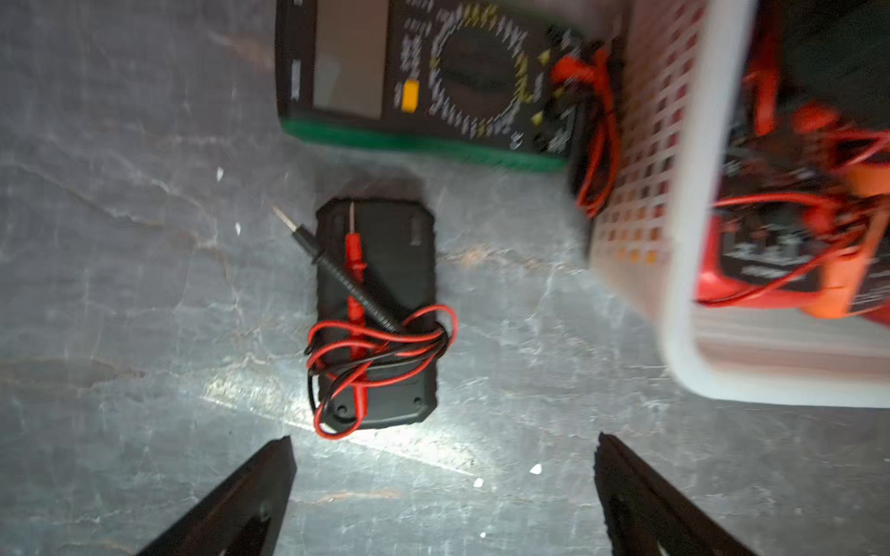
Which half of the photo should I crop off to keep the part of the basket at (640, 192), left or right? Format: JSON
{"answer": "left"}
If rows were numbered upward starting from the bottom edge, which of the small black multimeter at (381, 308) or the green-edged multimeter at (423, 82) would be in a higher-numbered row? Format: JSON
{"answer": "the green-edged multimeter"}
